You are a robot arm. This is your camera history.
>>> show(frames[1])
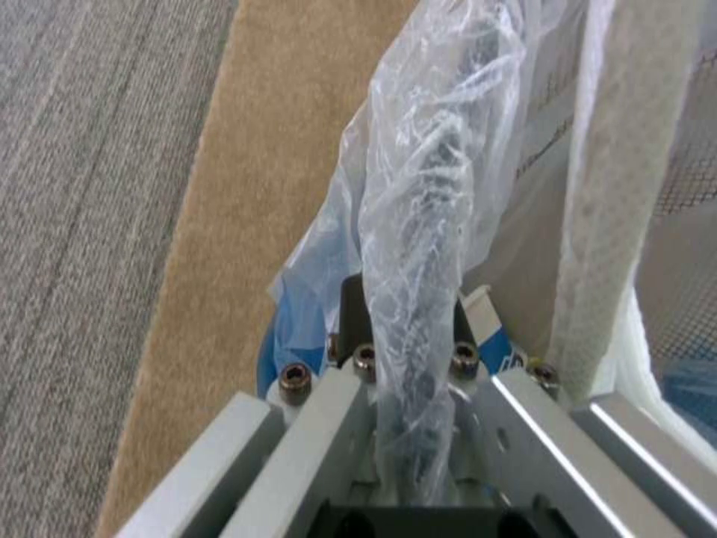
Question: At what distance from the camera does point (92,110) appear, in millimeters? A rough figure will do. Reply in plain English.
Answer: I'd say 418 mm.

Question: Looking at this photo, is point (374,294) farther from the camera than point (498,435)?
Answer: yes

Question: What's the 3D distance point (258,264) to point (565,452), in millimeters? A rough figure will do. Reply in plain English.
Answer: Around 361 mm.

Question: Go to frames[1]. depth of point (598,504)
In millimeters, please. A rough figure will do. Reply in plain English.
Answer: Looks like 61 mm.

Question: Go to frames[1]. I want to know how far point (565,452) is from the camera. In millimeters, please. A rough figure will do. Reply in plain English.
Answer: Depth: 70 mm.

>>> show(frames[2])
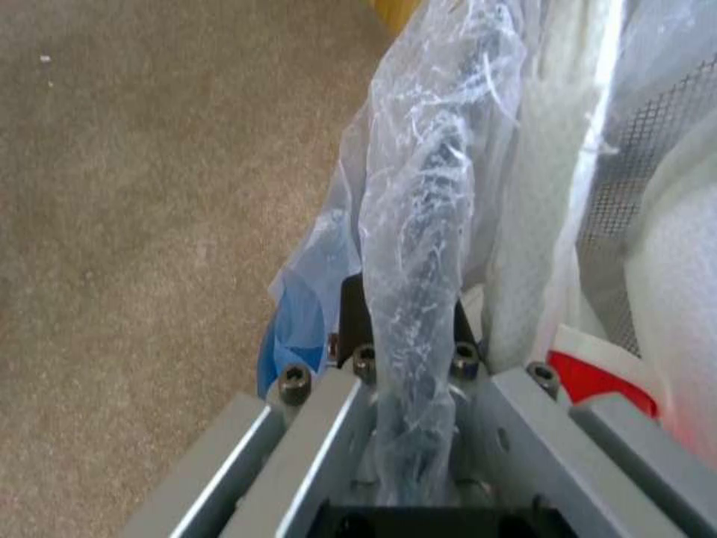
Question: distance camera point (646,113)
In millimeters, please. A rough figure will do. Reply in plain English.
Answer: 154 mm or so.

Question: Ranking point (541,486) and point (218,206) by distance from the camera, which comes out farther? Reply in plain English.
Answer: Point (218,206) is farther.

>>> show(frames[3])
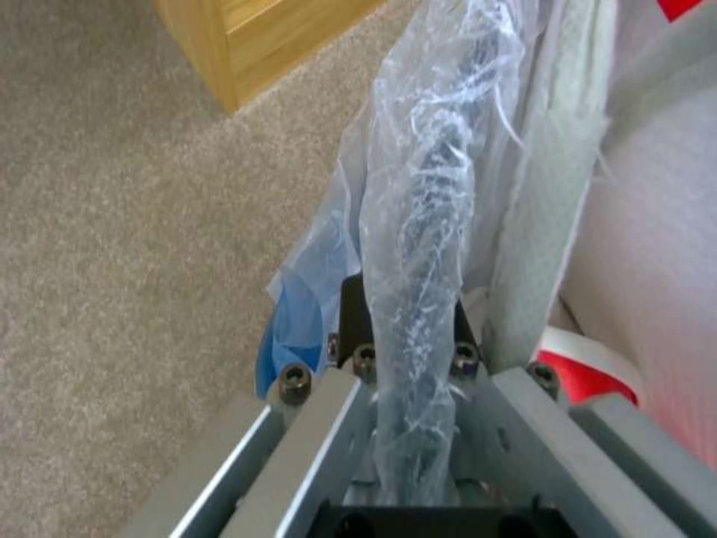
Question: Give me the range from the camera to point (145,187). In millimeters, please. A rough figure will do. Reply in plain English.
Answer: Approximately 420 mm.

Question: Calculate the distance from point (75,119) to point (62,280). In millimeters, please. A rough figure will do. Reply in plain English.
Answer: It's about 157 mm.

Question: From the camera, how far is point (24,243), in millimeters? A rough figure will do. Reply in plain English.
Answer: The camera is 381 mm from point (24,243).

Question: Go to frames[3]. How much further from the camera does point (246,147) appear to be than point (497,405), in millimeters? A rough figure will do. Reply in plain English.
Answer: Approximately 366 mm.

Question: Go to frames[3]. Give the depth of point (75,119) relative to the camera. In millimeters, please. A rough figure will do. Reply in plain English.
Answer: I'd say 433 mm.

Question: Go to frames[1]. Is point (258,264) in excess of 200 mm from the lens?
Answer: yes

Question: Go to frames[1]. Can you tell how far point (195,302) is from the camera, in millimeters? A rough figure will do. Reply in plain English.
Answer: It's roughly 376 mm from the lens.

